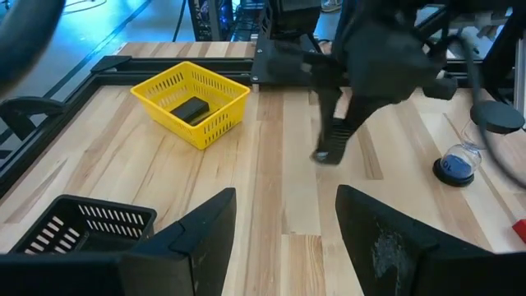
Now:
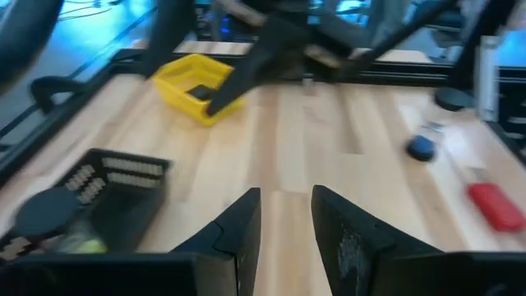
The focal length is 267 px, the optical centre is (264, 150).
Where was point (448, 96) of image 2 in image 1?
[495, 115]
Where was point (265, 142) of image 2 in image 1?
[268, 168]
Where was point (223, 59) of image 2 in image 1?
[218, 64]
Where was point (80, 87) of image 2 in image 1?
[56, 107]
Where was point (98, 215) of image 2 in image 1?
hidden
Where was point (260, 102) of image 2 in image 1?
[260, 114]
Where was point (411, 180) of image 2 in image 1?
[443, 214]
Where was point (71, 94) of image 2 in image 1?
[47, 116]
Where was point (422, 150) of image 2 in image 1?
[455, 174]
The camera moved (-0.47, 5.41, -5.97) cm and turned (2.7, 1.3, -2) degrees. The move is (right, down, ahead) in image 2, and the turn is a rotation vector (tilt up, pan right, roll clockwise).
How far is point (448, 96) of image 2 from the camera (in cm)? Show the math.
Same point in image 1: (495, 115)
Lens distortion: small
With the camera's turn undone = (495, 115) rotated by (-2.7, -1.3, 2) degrees = (484, 136)
Shift in y = 136 - 96 = 40 px
Pixels from centre = 136 - 150 = -14 px
Depth = (focal length * move down - pixels from centre * move ahead) / shift = (267 * 5.41 - (-14) * (-5.97)) / 40 = (1444.47 - 83.58) / 40 = 1360.89 / 40 = 34.0 cm
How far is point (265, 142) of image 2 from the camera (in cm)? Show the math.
Same point in image 1: (268, 168)
Lens distortion: small
With the camera's turn undone = (268, 168) rotated by (-2.7, -1.3, 2) degrees = (261, 181)
Shift in y = 181 - 142 = 39 px
Pixels from centre = 181 - 150 = 31 px
Depth = (focal length * move down - pixels from centre * move ahead) / shift = (267 * 5.41 - 31 * (-5.97)) / 39 = (1444.47 - (-185.07)) / 39 = 1629.54 / 39 = 41.8 cm
